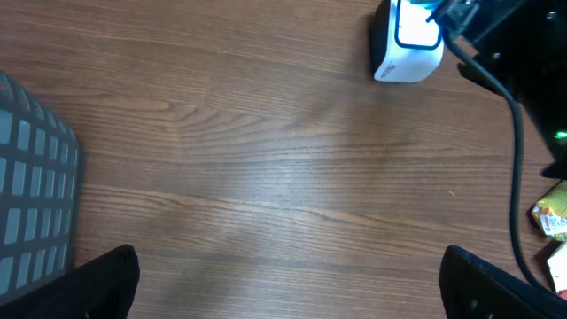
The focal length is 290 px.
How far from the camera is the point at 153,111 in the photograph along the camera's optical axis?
0.393 metres

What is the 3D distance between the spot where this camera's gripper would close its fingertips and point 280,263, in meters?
0.308

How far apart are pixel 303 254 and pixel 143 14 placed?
41.3cm

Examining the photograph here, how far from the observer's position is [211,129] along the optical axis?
402 millimetres

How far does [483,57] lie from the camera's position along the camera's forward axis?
0.815 feet

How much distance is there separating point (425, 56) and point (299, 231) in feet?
1.005

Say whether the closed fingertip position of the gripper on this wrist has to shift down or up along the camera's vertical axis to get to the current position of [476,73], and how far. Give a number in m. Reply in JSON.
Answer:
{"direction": "up", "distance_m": 0.111}

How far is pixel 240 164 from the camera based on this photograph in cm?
40.0

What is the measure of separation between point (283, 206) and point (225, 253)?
0.098 m

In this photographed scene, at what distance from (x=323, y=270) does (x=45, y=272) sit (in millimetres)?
312

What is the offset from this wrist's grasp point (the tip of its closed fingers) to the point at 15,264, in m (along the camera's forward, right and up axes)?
(0.135, -0.217, -0.050)

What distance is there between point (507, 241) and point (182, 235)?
1.611 ft

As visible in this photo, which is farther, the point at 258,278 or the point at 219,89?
the point at 219,89

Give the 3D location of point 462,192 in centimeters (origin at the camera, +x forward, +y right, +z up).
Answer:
(45.1, 27.9, -5.1)

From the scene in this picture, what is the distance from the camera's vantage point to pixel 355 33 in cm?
47.0

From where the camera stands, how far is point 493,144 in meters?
0.477

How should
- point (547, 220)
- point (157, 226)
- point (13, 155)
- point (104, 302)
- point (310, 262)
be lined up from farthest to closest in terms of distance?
point (547, 220), point (310, 262), point (157, 226), point (13, 155), point (104, 302)

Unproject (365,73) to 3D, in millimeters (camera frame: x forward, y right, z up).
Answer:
(459, 129, 138)

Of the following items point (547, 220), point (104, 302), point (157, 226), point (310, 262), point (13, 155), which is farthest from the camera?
point (547, 220)

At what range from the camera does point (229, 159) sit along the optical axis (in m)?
0.398

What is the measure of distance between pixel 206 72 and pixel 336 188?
251 mm

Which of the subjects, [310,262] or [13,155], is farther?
[310,262]

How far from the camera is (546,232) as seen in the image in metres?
0.438

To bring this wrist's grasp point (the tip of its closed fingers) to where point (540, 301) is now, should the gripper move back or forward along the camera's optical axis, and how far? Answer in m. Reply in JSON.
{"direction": "back", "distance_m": 0.035}

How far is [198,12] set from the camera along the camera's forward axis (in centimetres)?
43.0

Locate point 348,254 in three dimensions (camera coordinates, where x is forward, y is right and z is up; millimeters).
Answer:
(403, 89, -132)

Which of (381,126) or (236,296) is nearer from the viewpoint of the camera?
(236,296)
